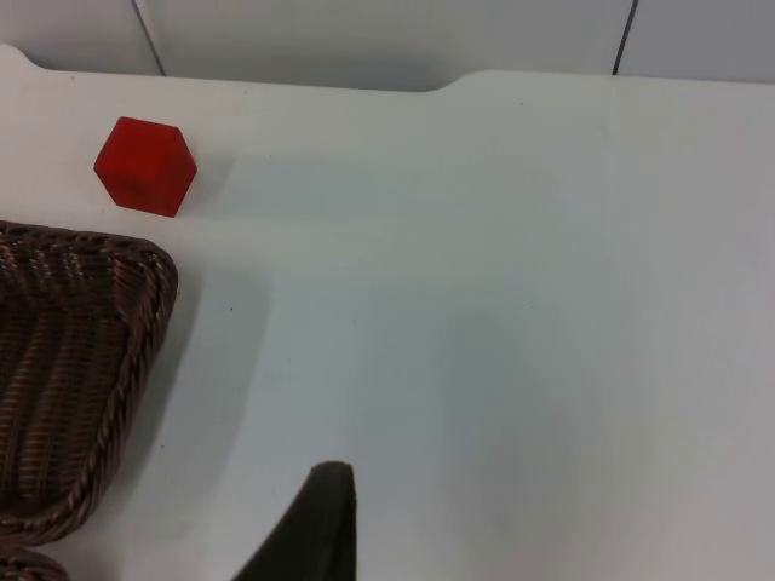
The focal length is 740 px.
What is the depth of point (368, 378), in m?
0.495
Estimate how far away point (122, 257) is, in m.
0.473
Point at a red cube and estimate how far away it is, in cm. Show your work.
Position in the image: (147, 168)
Opposite edges: (98, 156), (194, 176)
Apparent size = √((194 - 98)² + (176 - 156)²) = 98 px
Real size ≈ 7.1 cm
Depth = focal length × real size / apparent size = 740 × 7.1 / 98 = 53.6 cm
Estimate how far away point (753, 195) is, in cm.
54.9
